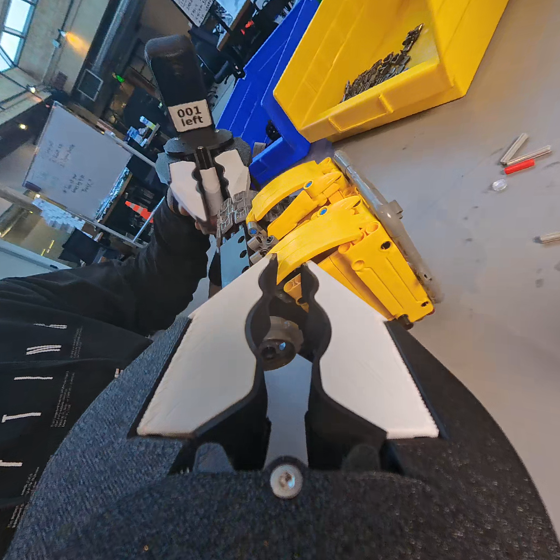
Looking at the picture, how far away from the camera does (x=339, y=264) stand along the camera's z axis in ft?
0.499

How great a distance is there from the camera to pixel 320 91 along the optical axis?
40.7 cm

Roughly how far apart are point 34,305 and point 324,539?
44.9cm

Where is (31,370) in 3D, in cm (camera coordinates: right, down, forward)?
(-25.2, 9.3, 30.8)

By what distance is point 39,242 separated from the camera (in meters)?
4.841

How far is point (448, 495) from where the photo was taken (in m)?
0.051

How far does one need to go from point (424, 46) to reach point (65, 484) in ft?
1.556

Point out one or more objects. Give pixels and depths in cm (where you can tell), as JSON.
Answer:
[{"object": "blue bin", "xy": [262, 100]}, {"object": "grey wheel hub", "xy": [277, 345], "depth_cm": 15.6}, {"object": "yellow curved panel", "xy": [312, 242], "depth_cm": 14.3}]

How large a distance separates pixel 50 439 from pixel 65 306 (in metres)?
0.185

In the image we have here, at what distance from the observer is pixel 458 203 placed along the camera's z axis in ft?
0.741

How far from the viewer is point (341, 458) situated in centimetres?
20.0

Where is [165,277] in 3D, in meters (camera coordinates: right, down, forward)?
(-0.172, -0.002, 0.456)

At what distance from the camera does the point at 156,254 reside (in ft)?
1.455

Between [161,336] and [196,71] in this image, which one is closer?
[161,336]

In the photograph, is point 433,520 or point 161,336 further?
point 161,336

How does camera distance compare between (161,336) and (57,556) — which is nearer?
(57,556)

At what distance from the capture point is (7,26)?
5.271m

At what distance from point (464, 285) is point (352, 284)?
0.089 meters
